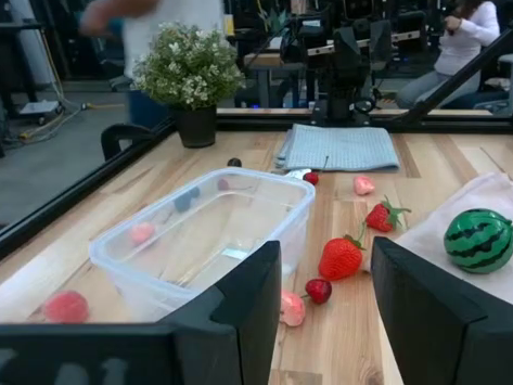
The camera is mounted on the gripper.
Image vertical correction to aim the jaws at the pink berry at (65, 308)	down
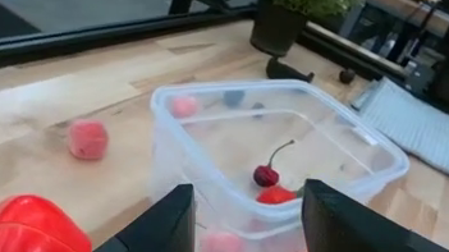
Image vertical correction to aim the jaws at the red pepper at (27, 243)	down
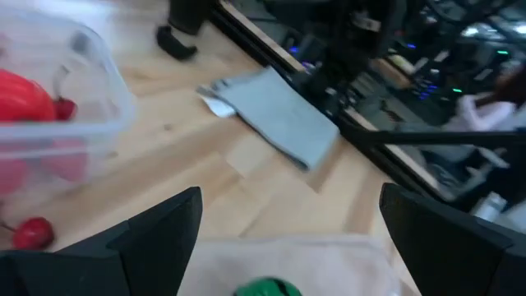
Image vertical correction to aim the jaws at the red berry at (34, 237)	down
